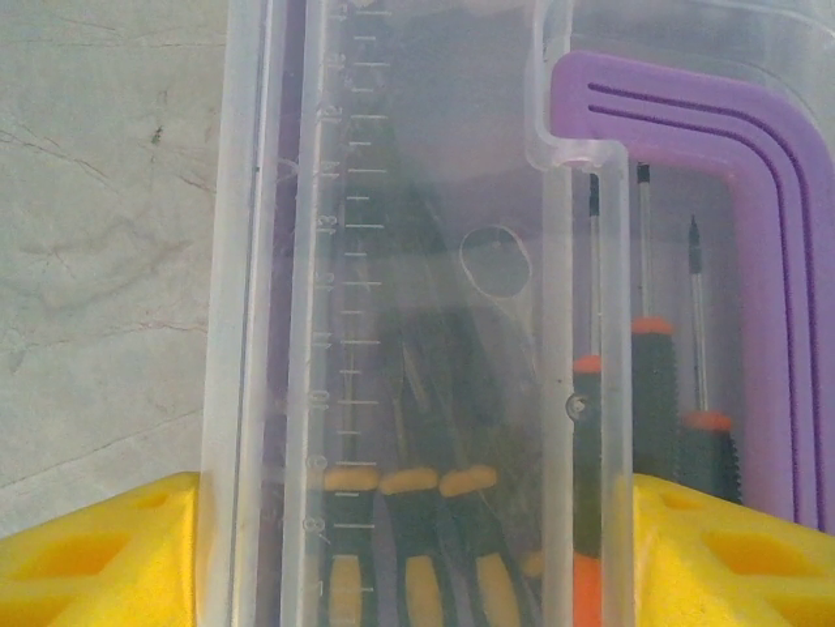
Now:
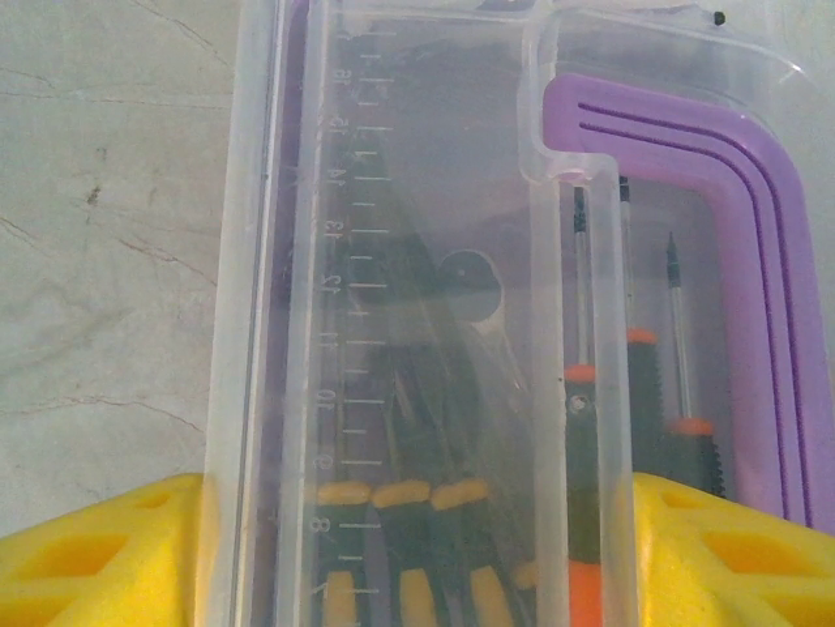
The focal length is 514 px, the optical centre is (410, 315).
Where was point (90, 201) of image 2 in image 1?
[154, 141]
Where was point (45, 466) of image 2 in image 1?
[122, 383]
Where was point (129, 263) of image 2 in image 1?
[189, 198]
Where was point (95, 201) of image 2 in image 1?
[158, 141]
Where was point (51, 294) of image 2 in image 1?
[123, 228]
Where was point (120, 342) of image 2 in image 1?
[182, 272]
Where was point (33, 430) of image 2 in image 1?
[111, 350]
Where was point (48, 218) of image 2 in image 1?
[119, 159]
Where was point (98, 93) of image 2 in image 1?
[159, 38]
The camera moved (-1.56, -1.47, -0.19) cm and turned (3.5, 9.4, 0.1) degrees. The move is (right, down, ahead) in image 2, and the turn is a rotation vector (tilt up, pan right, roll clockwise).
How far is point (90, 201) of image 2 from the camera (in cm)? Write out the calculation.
In image 1: (154, 141)
Lens distortion: small
Without the rotation = (154, 141) rotated by (-3.5, -9.4, -0.1) degrees = (45, 160)
Shift in x = 45 - 90 = -45 px
Pixels from centre = 45 - 410 = -365 px
Depth = (focal length * move right - pixels from centre * move ahead) / shift = (514 * (-1.56) - (-365) * (-0.19)) / (-45) = (-801.84 - 69.35) / (-45) = -871.19 / (-45) = 19.4 cm
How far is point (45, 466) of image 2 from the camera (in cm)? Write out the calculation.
In image 1: (122, 383)
Lens distortion: small
Without the rotation = (122, 383) rotated by (-3.5, -9.4, -0.1) degrees = (-5, 426)
Shift in x = -5 - 45 = -50 px
Pixels from centre = -5 - 410 = -415 px
Depth = (focal length * move right - pixels from centre * move ahead) / shift = (514 * (-1.56) - (-415) * (-0.19)) / (-50) = (-801.84 - 78.85) / (-50) = -880.69 / (-50) = 17.6 cm
